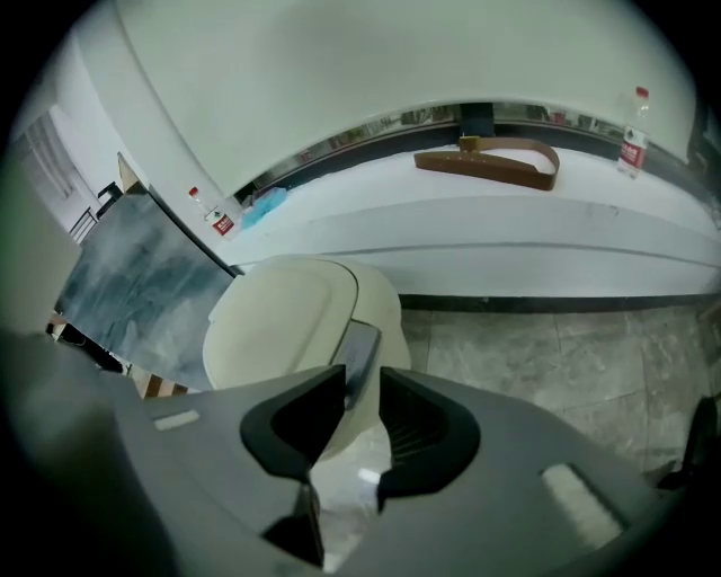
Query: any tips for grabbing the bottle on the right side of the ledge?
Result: Grip it gently around the middle so the plastic doesn't crush, and keep it upright.
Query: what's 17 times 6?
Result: 102
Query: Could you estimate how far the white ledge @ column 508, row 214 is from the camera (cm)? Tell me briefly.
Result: The white ledge @ column 508, row 214 has a depth from the camera of 19.7 cm.
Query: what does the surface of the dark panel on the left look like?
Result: It has a cloudy, streaky pattern in blue-grey tones.
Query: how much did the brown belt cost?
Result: Can't tell the price of the belt from a photo.
